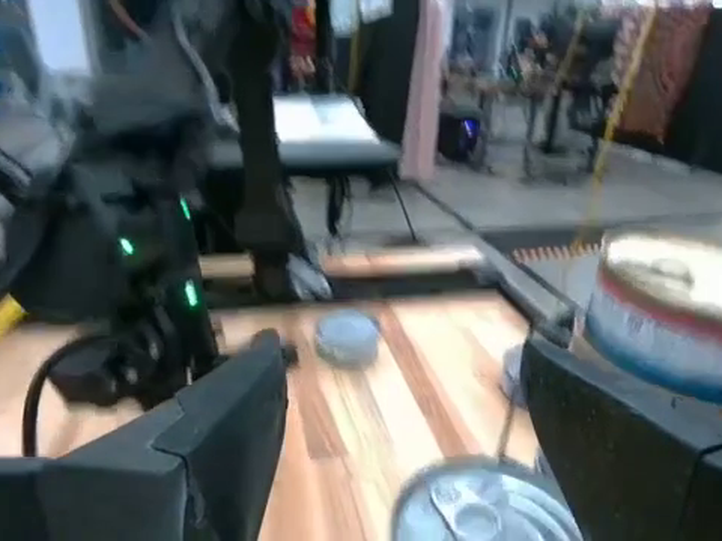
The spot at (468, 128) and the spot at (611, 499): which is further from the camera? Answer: Looks like the spot at (468, 128).
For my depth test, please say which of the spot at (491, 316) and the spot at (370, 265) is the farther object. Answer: The farther one is the spot at (370, 265).
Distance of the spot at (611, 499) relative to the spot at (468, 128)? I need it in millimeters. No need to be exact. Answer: Somewhere around 5407 millimeters.
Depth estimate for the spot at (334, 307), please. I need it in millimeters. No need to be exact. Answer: Depth: 740 millimeters.
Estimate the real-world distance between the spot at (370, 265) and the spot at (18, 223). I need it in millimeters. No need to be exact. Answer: That's roughly 646 millimeters.
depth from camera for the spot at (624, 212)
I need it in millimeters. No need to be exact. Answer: The camera is 4136 millimeters from the spot at (624, 212).
